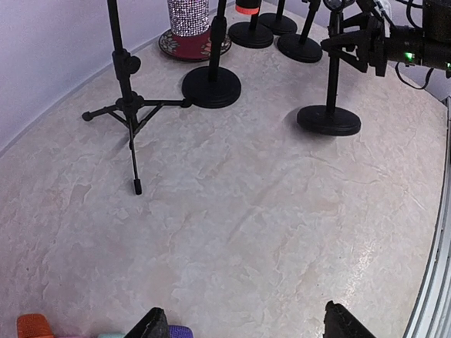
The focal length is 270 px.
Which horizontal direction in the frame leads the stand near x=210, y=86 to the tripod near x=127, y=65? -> left
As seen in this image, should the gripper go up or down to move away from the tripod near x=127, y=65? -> down
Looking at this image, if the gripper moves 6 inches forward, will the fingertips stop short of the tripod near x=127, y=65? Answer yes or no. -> Yes
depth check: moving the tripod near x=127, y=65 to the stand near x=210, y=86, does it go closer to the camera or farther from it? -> farther
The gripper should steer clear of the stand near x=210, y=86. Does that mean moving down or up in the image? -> down
